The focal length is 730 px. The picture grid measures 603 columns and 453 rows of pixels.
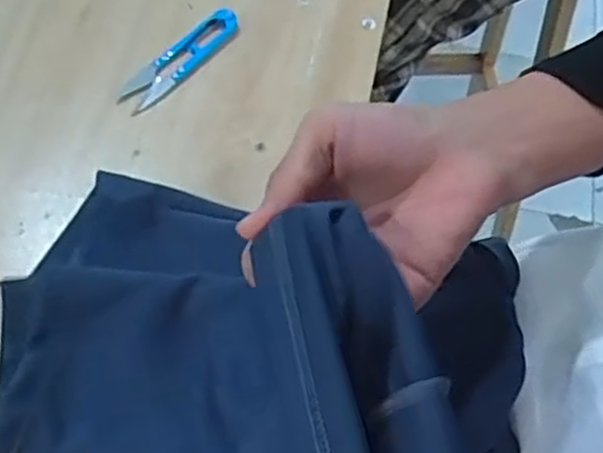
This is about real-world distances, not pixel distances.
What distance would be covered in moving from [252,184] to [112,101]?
0.133 metres

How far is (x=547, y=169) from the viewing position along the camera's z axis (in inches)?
15.04

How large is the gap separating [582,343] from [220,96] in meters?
0.312

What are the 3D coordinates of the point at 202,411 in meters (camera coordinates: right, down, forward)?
(-0.055, 0.103, 0.401)

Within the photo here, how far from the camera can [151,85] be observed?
56.4cm

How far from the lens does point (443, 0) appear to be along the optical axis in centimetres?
70.6

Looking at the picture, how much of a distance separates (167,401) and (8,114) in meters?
0.273

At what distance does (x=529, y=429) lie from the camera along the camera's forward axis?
0.446 metres

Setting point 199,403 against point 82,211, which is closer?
point 199,403

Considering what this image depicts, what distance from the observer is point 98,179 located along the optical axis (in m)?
0.508

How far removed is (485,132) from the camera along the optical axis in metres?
0.373

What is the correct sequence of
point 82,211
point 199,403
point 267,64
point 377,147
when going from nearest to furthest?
1. point 377,147
2. point 199,403
3. point 82,211
4. point 267,64

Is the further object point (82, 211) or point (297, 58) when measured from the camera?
point (297, 58)

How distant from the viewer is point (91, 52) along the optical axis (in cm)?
58.1

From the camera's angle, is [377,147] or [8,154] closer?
[377,147]

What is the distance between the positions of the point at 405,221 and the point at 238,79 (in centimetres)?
25.5

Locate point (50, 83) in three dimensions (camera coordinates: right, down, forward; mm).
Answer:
(-197, -112, 562)

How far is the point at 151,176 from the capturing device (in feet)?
1.714

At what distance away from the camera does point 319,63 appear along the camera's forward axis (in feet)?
1.922

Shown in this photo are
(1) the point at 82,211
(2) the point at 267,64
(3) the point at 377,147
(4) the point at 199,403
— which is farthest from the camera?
(2) the point at 267,64

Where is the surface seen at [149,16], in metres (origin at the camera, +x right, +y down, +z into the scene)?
(-0.126, -0.174, 0.599)

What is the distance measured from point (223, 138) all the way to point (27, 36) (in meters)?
0.190

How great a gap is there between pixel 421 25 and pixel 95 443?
50.1cm
